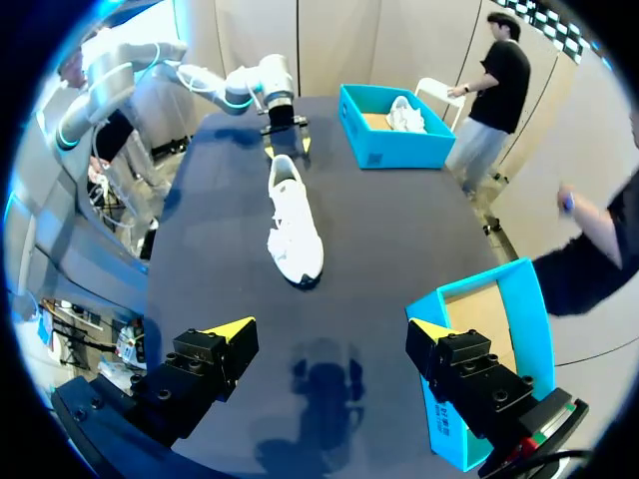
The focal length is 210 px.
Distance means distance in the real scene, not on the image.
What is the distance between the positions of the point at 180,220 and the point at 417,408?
2.508ft

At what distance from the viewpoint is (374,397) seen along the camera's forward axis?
12.93 inches

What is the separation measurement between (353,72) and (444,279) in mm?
1896

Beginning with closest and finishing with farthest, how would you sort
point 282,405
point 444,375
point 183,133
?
point 444,375
point 282,405
point 183,133

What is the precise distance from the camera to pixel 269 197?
53.2 centimetres

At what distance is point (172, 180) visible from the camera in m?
1.591

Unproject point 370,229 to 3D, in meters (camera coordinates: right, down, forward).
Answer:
(0.091, -0.040, 0.501)

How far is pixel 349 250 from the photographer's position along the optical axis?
0.471 m

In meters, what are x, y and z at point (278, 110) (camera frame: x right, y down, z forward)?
(-0.140, -0.347, 0.445)

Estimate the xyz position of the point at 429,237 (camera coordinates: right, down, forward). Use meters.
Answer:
(0.249, -0.022, 0.500)

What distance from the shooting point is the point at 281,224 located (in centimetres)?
40.9

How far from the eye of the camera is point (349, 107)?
57.7 cm

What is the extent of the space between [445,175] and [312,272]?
22.23 inches

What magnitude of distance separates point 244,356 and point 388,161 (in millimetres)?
615

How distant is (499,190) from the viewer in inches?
68.97

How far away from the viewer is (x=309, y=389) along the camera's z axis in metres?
0.333

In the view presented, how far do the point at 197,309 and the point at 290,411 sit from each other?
294mm

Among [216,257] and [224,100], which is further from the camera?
[224,100]

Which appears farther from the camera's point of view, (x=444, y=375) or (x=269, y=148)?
(x=269, y=148)

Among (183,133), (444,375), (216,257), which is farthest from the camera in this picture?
(183,133)

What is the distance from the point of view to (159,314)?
36.5 centimetres

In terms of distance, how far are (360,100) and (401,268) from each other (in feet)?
2.271

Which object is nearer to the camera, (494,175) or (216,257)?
(216,257)
